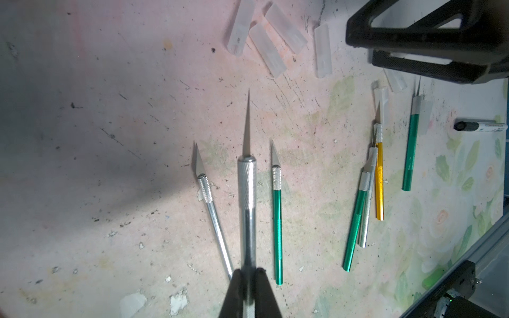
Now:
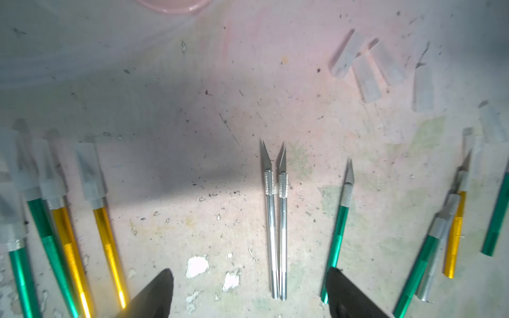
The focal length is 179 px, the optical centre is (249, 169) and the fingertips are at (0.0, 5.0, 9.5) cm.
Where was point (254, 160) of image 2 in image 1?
[166, 171]
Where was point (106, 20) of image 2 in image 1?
out of view
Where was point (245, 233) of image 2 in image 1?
[179, 251]
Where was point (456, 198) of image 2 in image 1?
[374, 150]
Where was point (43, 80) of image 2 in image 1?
out of view
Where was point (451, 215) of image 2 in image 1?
[373, 166]
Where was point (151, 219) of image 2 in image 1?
[52, 278]
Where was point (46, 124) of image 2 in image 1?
out of view
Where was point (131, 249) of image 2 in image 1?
out of view
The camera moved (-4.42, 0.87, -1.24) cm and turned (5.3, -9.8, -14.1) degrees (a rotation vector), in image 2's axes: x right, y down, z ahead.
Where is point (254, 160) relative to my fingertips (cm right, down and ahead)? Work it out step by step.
In image 1: (166, 171)
Lens distortion: small
Corrected for the turn = (166, 171) rotated by (-5.3, 9.8, 14.1) degrees = (200, 171)
Shift in x = 200 - 254 = -54 px
Pixels from centre = 200 - 249 = -49 px
Depth = (focal length · move right - pixels from centre · move ahead) / shift = (179 · (-4.42) - (-49) · (-1.24)) / (-54) = (-791.18 - 60.76) / (-54) = -851.94 / (-54) = 15.8 cm
Right of the camera = (x - centre x) · depth / focal length = (254 - 249) · 15.8 / 179 = 0.4 cm
Down from the camera = (y - centre y) · depth / focal length = (160 - 169) · 15.8 / 179 = -0.8 cm
From the fingertips = (right, down, depth) - fingertips = (0.4, -0.8, 15.8) - (0.0, 5.0, 9.5) = (0.4, -5.8, 6.3) cm
Between the fingers? no
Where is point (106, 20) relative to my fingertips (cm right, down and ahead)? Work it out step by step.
In image 1: out of view, so can't triangulate
Depth by eye ≈ 12.8 cm
Right of the camera ≈ -10.2 cm
Down from the camera ≈ -10.0 cm
From the fingertips = (right, down, depth) - fingertips = (-10.2, -10.0, 12.8) - (0.0, 5.0, 9.5) = (-10.2, -15.0, 3.3) cm
Between the fingers? no
